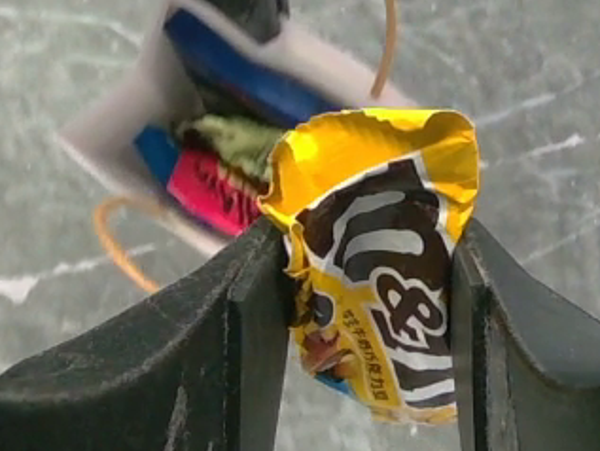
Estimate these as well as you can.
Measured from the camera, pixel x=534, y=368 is 0.068 m away.
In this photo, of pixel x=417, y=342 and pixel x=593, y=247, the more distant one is pixel x=593, y=247.
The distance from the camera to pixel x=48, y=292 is 0.492 m.
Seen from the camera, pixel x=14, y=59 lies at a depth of 0.518 m.
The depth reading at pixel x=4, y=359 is 0.482 m.
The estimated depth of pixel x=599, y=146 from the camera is 0.566 m.
